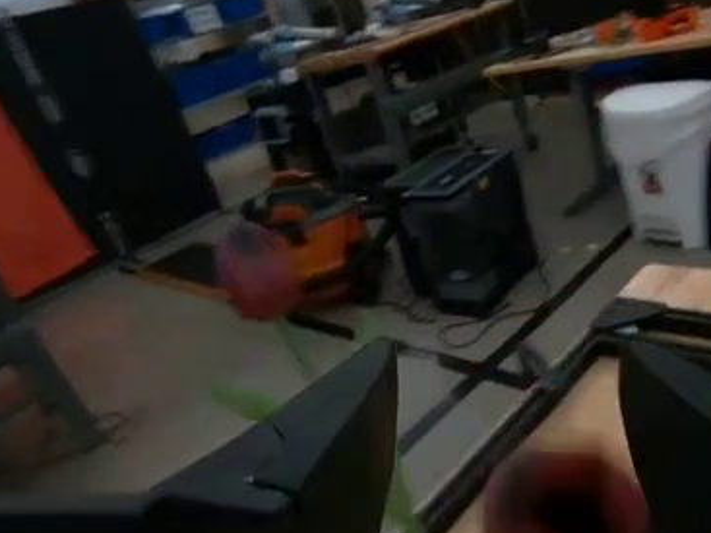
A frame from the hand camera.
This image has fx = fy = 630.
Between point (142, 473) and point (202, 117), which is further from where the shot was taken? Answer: point (202, 117)
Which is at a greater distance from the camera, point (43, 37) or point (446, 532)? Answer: point (43, 37)
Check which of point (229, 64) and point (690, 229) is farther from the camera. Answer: point (229, 64)
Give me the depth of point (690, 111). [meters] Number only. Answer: 2.00
